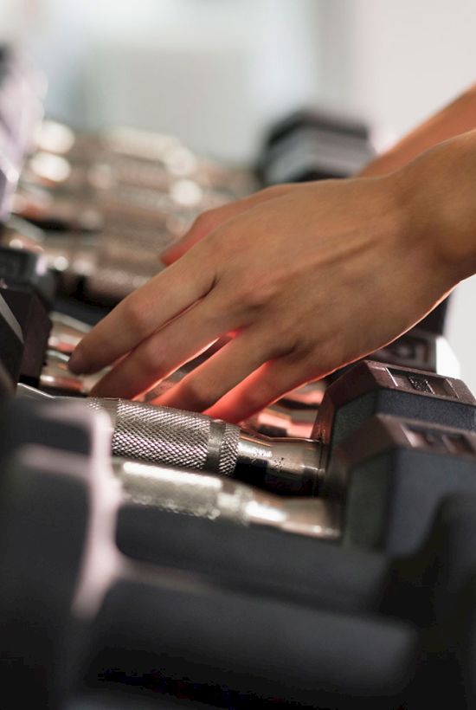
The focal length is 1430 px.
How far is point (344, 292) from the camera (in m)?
0.657
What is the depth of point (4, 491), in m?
0.446
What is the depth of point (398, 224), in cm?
65.6
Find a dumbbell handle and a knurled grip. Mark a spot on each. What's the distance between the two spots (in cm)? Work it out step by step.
Dumbbell handle: at (206, 446), depth ≈ 56.7 cm
Knurled grip: at (170, 435), depth ≈ 56.6 cm
Offset across the image ≈ 1.5 cm
Depth offset = 56.7 − 56.6 = 0.1 cm
Total distance = √(offset across the image² + depth offset²) = √(1.5² + 0.1²) = 1.5 cm
